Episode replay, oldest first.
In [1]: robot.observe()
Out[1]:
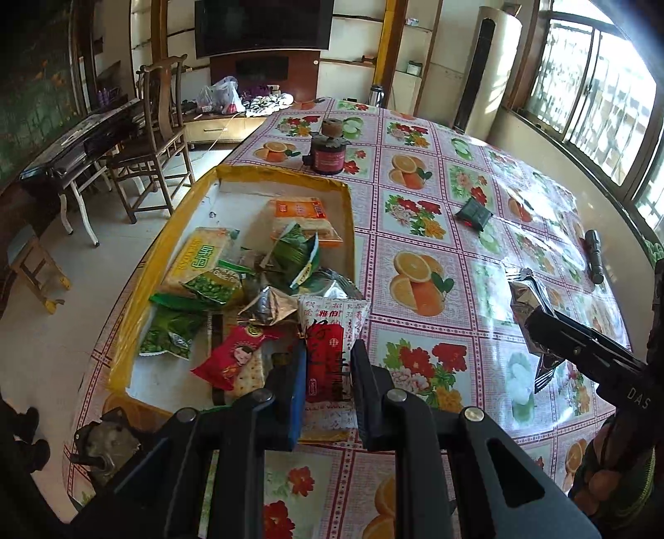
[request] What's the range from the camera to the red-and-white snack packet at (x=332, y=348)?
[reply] 11.4 cm.
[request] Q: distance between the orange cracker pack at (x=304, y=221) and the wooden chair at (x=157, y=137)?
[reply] 144.5 cm.
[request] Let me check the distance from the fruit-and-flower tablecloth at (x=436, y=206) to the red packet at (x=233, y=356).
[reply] 36.1 cm.
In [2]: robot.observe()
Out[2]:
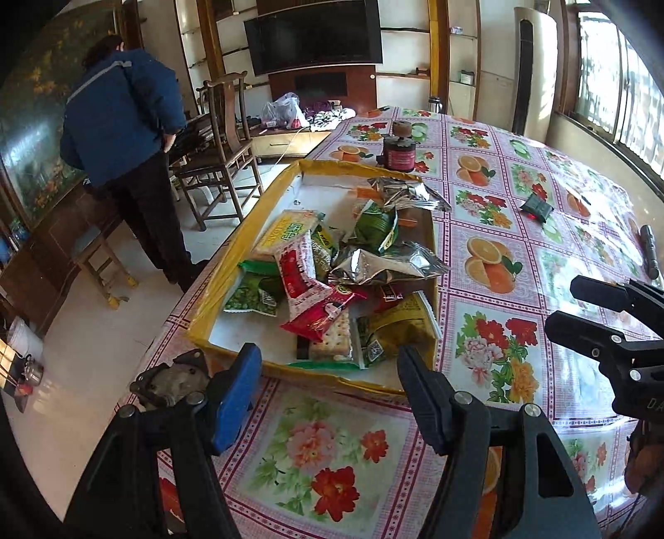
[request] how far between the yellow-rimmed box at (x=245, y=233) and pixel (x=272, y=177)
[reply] 195.9 cm.
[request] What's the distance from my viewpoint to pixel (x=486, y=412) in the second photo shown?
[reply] 6.2 cm.
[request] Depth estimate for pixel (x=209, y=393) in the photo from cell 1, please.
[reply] 17.3 cm.
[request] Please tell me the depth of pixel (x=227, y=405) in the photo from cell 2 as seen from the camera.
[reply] 7.3 cm.
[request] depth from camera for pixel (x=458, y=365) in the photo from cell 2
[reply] 18.7 cm.
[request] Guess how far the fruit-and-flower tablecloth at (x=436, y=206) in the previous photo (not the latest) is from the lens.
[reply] 37.4 cm.
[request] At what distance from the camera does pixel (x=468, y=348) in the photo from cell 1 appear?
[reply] 23.0 cm.
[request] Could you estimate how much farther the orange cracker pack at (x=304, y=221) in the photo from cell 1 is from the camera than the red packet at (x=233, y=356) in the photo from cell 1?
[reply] 7.5 cm.
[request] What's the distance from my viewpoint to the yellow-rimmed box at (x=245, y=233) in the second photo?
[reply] 25.2 cm.
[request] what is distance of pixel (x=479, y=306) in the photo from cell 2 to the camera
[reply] 22.2 cm.
